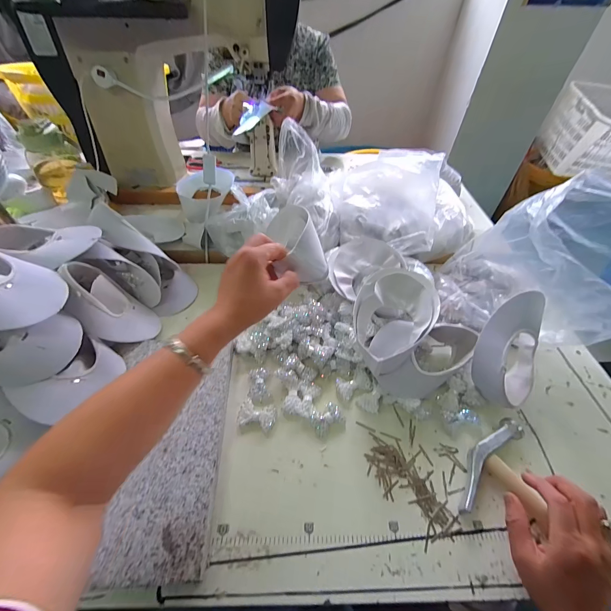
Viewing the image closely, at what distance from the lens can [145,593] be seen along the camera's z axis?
310 mm

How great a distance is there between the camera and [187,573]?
0.30m

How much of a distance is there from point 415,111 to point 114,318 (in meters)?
2.11

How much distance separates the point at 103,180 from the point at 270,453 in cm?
69.0

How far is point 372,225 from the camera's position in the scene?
0.60 m

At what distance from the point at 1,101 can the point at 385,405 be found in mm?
2237

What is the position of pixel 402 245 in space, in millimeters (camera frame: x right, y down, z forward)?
(184, -115, 564)

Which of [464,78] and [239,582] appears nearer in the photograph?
[239,582]

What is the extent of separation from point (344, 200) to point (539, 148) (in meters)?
2.06

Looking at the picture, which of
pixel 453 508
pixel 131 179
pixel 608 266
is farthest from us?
pixel 131 179

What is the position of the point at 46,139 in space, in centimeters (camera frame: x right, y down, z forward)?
(-62.1, -39.9, 70.3)

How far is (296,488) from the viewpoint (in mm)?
371

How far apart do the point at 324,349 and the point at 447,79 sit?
194.8cm

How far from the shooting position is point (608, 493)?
37.5cm

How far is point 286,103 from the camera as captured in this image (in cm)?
74.1

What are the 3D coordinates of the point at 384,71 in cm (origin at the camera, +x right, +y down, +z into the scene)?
(48.3, -142.9, 181.0)

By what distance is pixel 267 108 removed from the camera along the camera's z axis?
0.72 meters

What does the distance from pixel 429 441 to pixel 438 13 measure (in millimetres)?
2150

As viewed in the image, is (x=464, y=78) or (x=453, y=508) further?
(x=464, y=78)

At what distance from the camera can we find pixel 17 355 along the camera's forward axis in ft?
1.21

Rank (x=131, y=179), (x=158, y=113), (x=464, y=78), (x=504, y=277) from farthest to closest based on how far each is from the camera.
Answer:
(x=464, y=78) > (x=131, y=179) > (x=158, y=113) > (x=504, y=277)

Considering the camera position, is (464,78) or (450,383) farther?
(464,78)

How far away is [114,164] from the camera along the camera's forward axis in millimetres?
762
